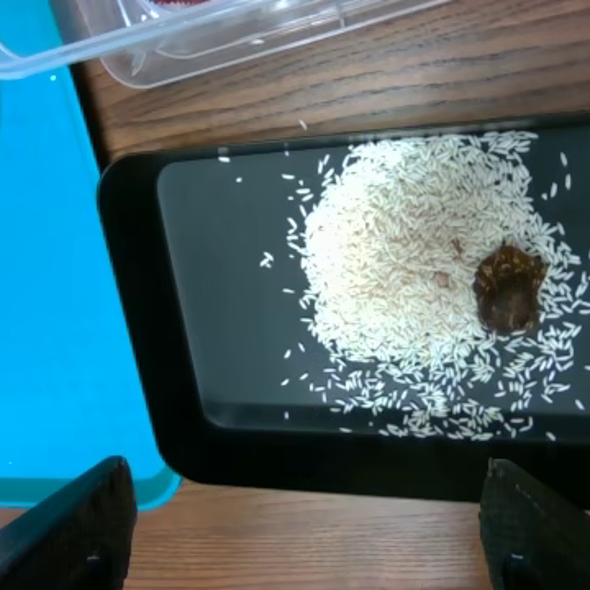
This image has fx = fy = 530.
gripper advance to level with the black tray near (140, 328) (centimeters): 18
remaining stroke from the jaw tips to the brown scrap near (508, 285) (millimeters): 153
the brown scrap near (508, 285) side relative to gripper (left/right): right
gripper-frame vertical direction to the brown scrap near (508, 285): down
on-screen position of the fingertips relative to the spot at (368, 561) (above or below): above
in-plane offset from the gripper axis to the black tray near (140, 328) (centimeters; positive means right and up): (-9, -6)
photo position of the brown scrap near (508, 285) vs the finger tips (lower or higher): higher
